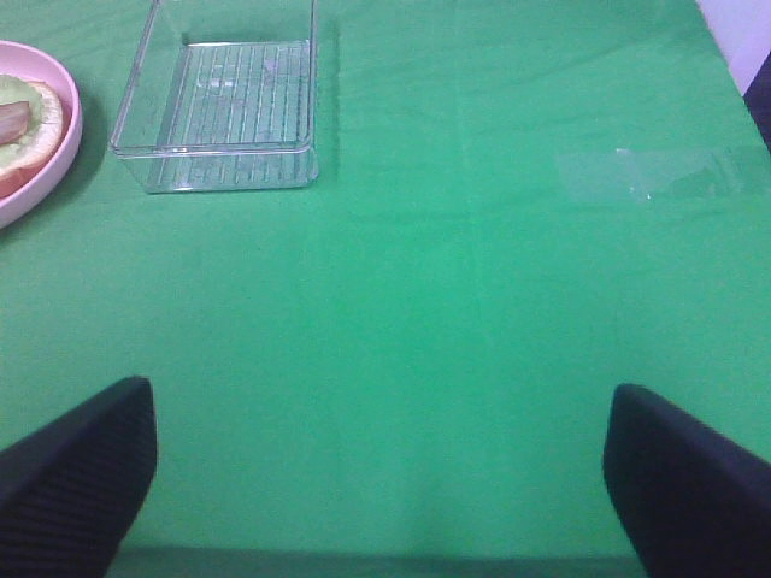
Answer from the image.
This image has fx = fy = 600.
The lateral offset of the slice near (25,155) from the gripper fingertips is 10 in to the left.
The along-axis distance from the fingertips to the slice near (25,155) works out to 13 in.
